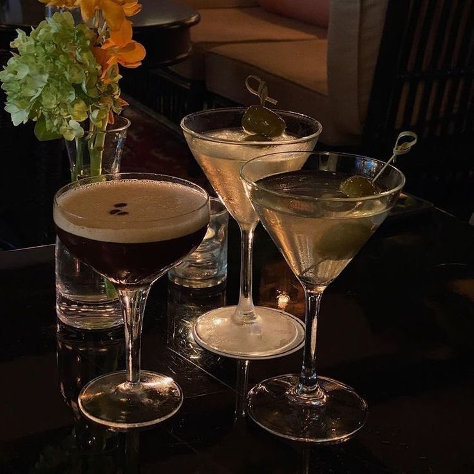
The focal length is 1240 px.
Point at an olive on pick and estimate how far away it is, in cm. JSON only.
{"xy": [343, 240], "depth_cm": 74.5}
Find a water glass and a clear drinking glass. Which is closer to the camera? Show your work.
Water glass: at (207, 254), depth ~ 95.3 cm
Clear drinking glass: at (315, 266), depth ~ 76.9 cm
Comparison: 76.9 < 95.3
Closer: clear drinking glass
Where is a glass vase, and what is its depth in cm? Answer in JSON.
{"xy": [71, 271], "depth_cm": 87.3}
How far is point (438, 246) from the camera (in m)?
1.038
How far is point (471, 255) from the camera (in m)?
1.019
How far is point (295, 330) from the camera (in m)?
0.888
